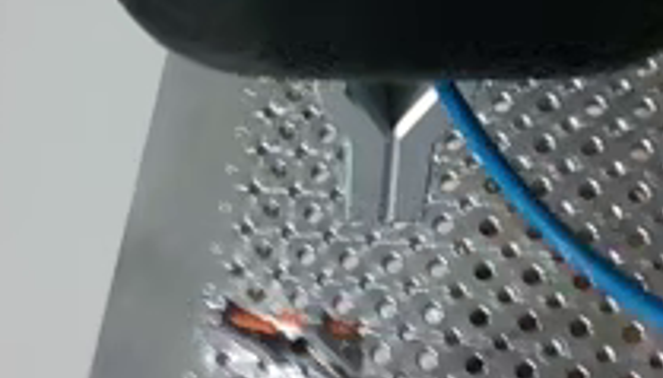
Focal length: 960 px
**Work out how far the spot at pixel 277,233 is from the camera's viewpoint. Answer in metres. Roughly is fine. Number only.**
0.44

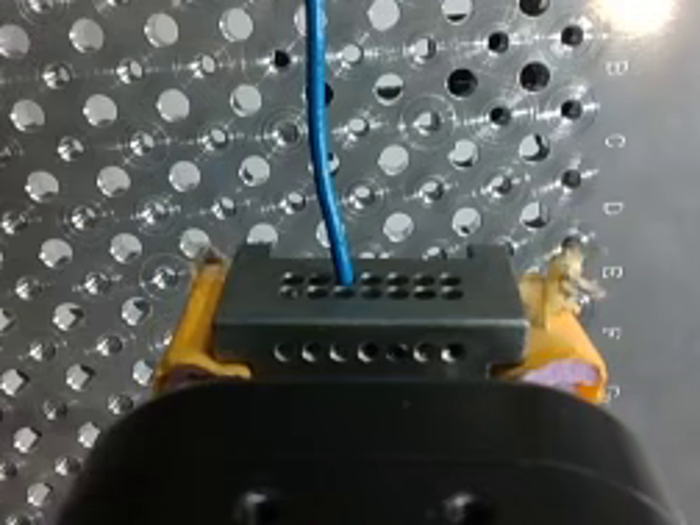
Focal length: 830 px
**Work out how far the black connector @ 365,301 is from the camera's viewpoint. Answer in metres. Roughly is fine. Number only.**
0.12

